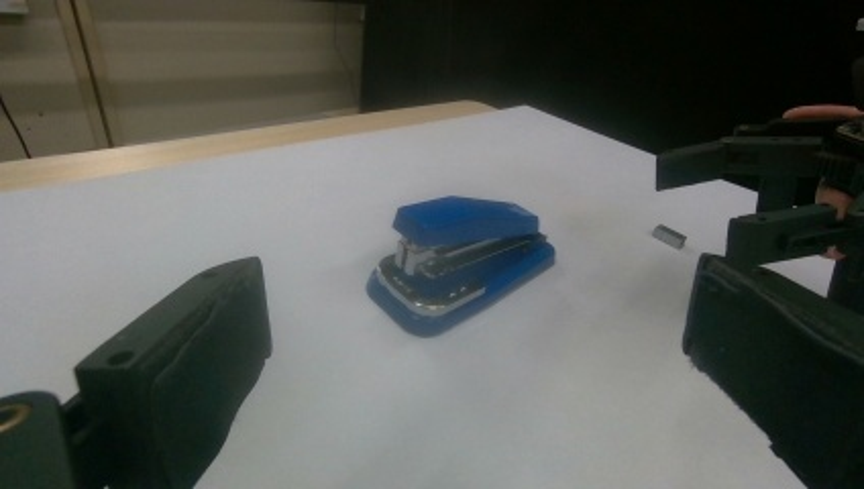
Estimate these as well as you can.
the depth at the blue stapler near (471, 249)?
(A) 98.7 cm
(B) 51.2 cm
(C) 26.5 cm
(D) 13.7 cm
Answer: (C) 26.5 cm
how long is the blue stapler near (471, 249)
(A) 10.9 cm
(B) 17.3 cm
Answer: (A) 10.9 cm
